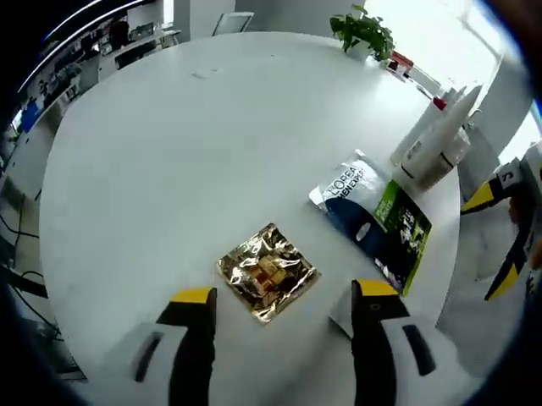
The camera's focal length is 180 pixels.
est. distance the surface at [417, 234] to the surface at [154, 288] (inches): 11.4
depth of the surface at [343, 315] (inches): 4.9
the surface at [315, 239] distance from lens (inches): 6.1
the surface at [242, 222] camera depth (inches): 6.0
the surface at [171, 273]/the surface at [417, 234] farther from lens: surface at [417, 234]
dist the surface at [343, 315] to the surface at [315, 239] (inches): 2.9
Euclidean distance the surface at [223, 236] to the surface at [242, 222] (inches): 0.8
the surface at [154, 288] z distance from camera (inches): 4.4
